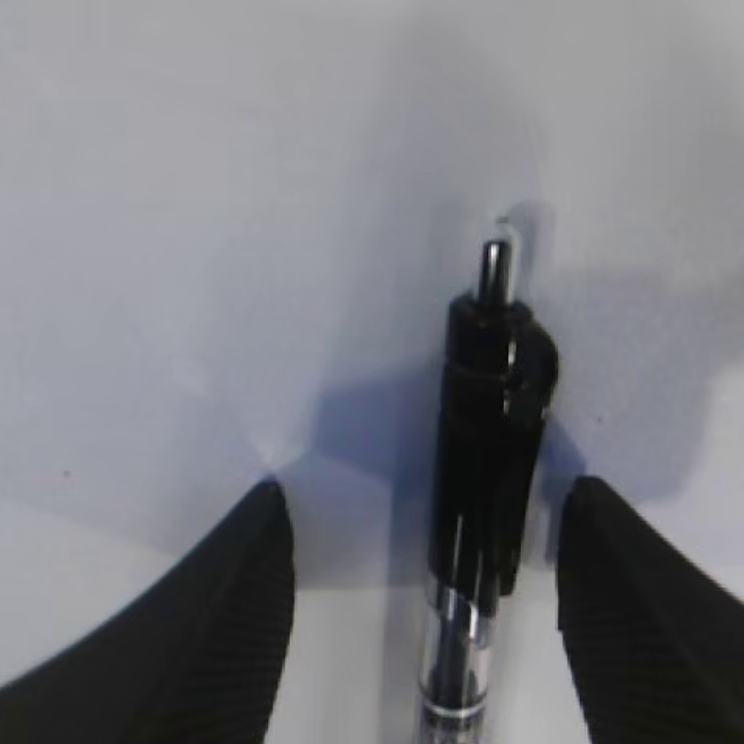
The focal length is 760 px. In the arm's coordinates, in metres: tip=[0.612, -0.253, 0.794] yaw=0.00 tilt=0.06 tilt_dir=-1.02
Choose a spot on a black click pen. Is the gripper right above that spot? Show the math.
Black click pen: at (502, 360)
Spot straight below the gripper: (420, 502)
Error right in the image ≈ 0.010 m
Error up in the image ≈ 0.031 m
Image right, in the arm's axes = (cos(yaw), sin(yaw)) = (cos(0.00), sin(0.00)) = (1.000, 0.000)
Image up, in the arm's axes = (-sin(yaw), cos(yaw)) = (0.000, 1.000)
Move = error right × image right + error up × image up = 0.010 × (1.000, 0.000) + 0.031 × (0.000, 1.000) = (0.010, 0.031) m
Goal = tip + move = (0.612, -0.253) + (0.010, 0.031) = (0.622, -0.222) m
Length of the move = √(0.010² + 0.031²) = 0.033 m
Lined up (within 0.02 m)? 0.033 ≥ 0.02, so no
